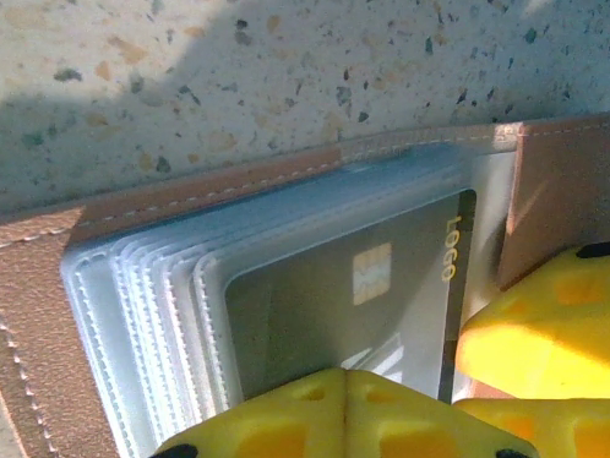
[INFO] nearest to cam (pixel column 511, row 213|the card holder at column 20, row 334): The card holder at column 20, row 334.
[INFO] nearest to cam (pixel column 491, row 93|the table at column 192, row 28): The table at column 192, row 28.
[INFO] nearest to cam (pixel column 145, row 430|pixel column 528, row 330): Pixel column 145, row 430.
